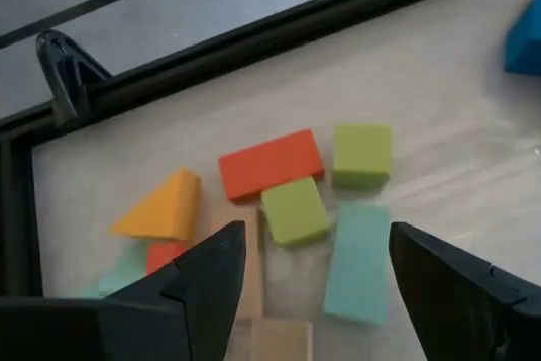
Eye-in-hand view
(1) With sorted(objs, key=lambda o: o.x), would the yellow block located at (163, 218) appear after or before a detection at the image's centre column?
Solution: before
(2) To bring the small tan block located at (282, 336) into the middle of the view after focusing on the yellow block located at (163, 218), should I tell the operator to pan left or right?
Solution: right
